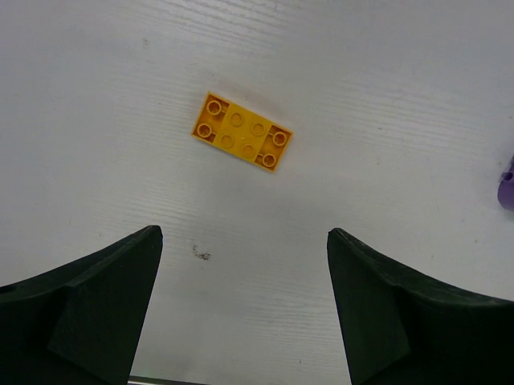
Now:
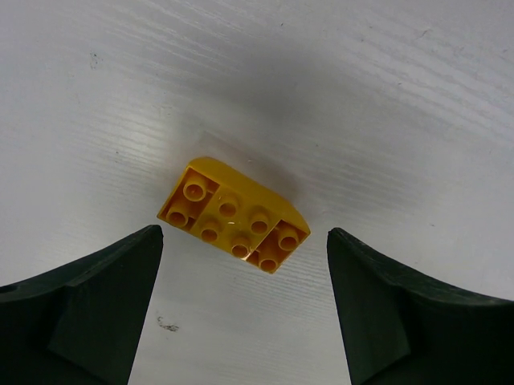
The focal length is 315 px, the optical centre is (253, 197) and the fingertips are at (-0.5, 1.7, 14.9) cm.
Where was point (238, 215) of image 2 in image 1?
[243, 125]
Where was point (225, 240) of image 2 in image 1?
[237, 146]
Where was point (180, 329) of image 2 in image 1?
[212, 257]
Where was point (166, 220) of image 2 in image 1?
[197, 134]
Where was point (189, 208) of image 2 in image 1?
[211, 121]
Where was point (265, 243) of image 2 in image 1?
[264, 144]
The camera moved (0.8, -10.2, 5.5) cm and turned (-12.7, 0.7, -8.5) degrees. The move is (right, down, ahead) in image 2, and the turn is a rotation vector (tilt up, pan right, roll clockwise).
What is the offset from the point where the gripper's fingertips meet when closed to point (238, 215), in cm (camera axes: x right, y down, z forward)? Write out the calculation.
In image 1: (243, 125)
Lens distortion: small
With the camera's turn undone = (243, 125) rotated by (12.7, -0.7, 8.5) degrees = (255, 45)
Disparity in y = 45 - 215 = -170 px
Pixels from centre = 45 - 197 = -152 px
Depth = (focal length * move down - pixels from centre * move ahead) / disparity = (315 * (-10.2) - (-152) * 5.5) / (-170) = (-3213 - (-836)) / (-170) = -2377 / (-170) = 14.0 cm
Right of the camera = (x - centre x) * depth / focal length = (238 - 253) * 14.0 / 315 = -0.7 cm
Down from the camera = (y - centre y) * depth / focal length = (215 - 197) * 14.0 / 315 = 0.8 cm
From the fingertips = (right, down, depth) - fingertips = (-0.7, 0.8, 14.0) - (-0.5, 1.7, 14.9) = (-0.2, -0.9, -0.9) cm
Would the fingertips close on that exact spot? maybe
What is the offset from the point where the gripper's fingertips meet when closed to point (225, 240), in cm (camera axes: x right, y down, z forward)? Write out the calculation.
In image 1: (237, 146)
Lens distortion: small
With the camera's turn undone = (237, 146) rotated by (12.7, -0.7, 8.5) degrees = (246, 68)
Disparity in y = 68 - 240 = -172 px
Pixels from centre = 68 - 197 = -129 px
Depth = (focal length * move down - pixels from centre * move ahead) / disparity = (315 * (-10.2) - (-129) * 5.5) / (-172) = (-3213 - (-709.5)) / (-172) = -2503.5 / (-172) = 14.6 cm
Right of the camera = (x - centre x) * depth / focal length = (225 - 253) * 14.6 / 315 = -1.3 cm
Down from the camera = (y - centre y) * depth / focal length = (240 - 197) * 14.6 / 315 = 2.0 cm
From the fingertips = (right, down, depth) - fingertips = (-1.3, 2.0, 14.6) - (-0.5, 1.7, 14.9) = (-0.8, 0.3, -0.3) cm
Would the fingertips close on that exact spot? yes
